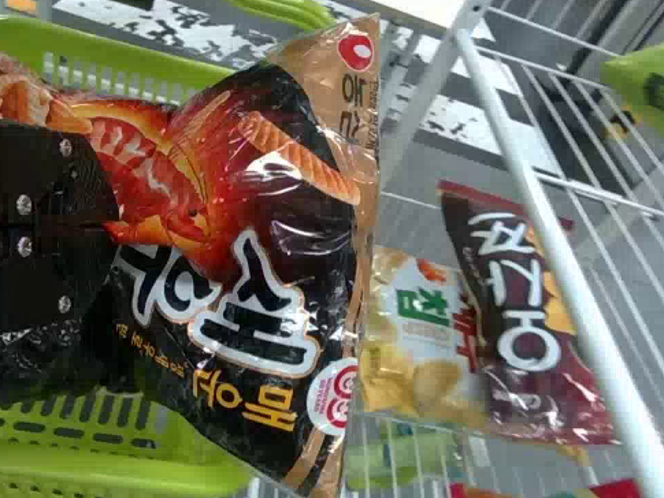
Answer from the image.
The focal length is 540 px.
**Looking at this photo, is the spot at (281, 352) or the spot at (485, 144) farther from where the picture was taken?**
The spot at (485, 144)

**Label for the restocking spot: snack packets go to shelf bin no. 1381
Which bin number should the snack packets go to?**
Bin no. 1381

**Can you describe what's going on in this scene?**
A black gripper at the left edge is by a shiny black and orange snack bag with a shrimp picture and Korean writing. Bright green plastic baskets sit behind and below it. To the right, more snack packets rest in a white wire rack above a grey floor.

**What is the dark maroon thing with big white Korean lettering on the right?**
A snack bag

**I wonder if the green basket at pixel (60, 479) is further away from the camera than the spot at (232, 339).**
Yes

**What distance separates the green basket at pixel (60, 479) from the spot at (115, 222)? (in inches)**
5.0 in

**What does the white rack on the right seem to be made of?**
White-coated metal wire

